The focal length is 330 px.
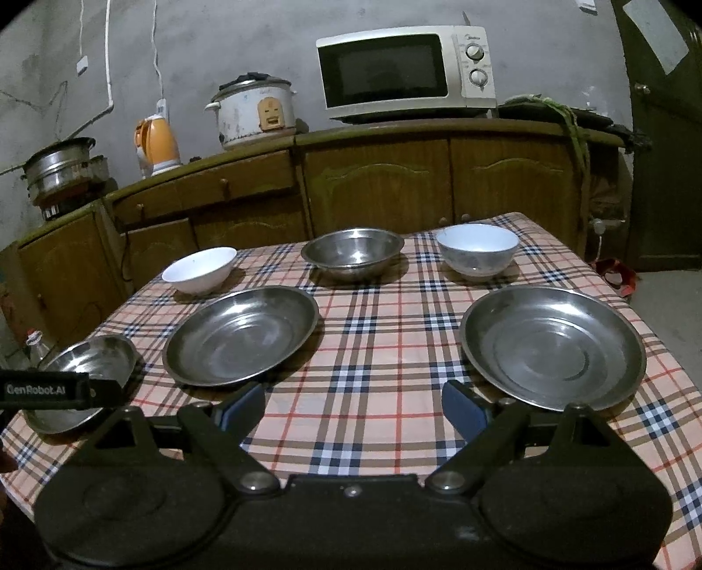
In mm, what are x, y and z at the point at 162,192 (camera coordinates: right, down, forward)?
(-595, -362, 857)

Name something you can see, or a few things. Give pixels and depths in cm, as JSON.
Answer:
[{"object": "checked tablecloth", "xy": [373, 350], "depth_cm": 36.1}]

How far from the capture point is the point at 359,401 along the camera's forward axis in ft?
0.98

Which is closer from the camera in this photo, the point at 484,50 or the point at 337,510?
the point at 337,510

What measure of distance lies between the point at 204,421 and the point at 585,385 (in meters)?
0.32

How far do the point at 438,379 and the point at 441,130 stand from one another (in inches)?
25.13

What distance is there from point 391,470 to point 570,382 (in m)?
0.20

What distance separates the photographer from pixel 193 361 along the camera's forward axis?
0.38 meters

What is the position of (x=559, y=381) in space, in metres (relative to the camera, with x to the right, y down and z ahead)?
(0.203, 0.072, 0.269)

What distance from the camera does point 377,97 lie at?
73.5 cm

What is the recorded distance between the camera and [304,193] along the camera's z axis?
2.711ft

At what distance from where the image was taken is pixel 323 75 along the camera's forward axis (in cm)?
71.8

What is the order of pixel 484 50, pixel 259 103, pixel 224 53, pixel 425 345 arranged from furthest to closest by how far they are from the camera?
pixel 224 53, pixel 259 103, pixel 484 50, pixel 425 345

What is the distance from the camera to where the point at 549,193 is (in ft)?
2.32

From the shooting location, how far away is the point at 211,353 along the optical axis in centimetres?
40.0

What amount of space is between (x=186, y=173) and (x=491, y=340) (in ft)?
3.01

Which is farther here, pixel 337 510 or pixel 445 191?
pixel 445 191

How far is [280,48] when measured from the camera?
3.301ft
